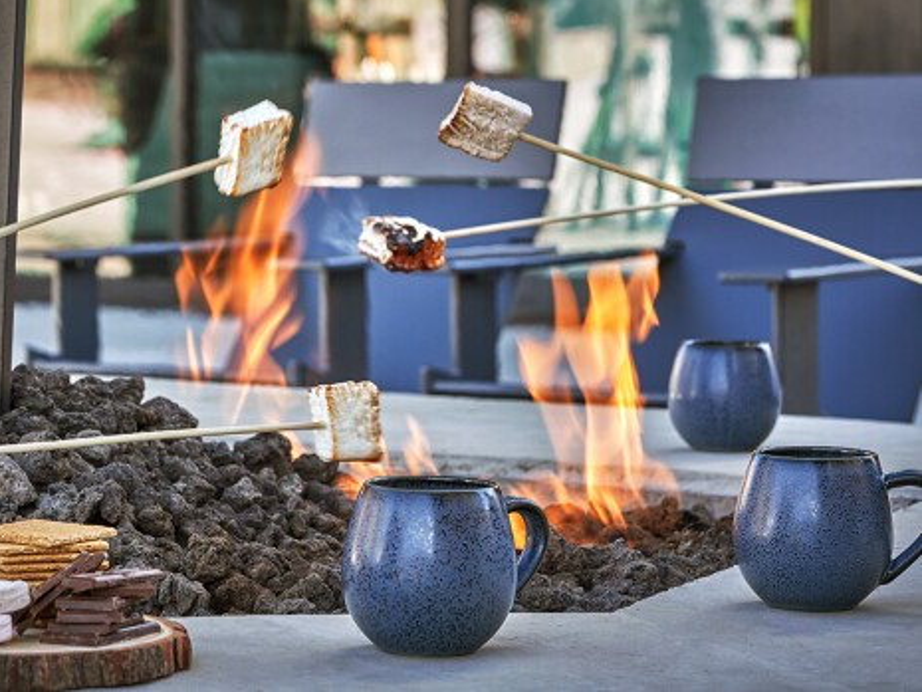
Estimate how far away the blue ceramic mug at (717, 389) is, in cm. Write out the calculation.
Edges: (667, 396), (781, 396)
Real span ≈ 9.7 cm
Apparent span = 781 - 667 = 114 px
Focal length ≈ 3910 px
Distance = focal length * real span / apparent span = 3910 * 9.7 / 114 = 332.7 cm
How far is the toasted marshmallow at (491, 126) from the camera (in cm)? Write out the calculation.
Edges: (452, 109), (519, 139)
Real span ≈ 4.3 cm
Apparent span = sqrt((519 - 452)^2 + (139 - 109)^2) = 73 px
Distance = focal length * real span / apparent span = 3910 * 4.3 / 73 = 230.3 cm
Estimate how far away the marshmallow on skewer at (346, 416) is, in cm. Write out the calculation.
Edges: (346, 381), (346, 462)
Real span ≈ 4.6 cm
Apparent span = 462 - 381 = 81 px
Distance = focal length * real span / apparent span = 3910 * 4.6 / 81 = 222.0 cm
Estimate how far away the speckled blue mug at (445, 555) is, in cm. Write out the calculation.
Edges: (342, 556), (545, 555)
Real span ≈ 12.0 cm
Apparent span = sqrt((545 - 342)^2 + (556 - 555)^2) = 203 px
Distance = focal length * real span / apparent span = 3910 * 12.0 / 203 = 231.1 cm
